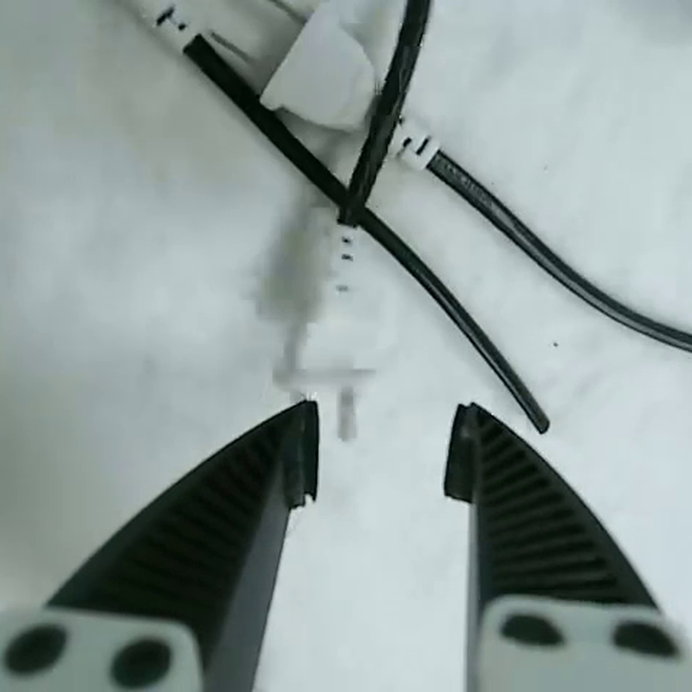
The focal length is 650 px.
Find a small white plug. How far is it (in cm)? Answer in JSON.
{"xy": [326, 82], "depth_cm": 14.0}
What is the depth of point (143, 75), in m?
0.144
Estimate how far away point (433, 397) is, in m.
0.175
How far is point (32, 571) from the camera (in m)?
0.195
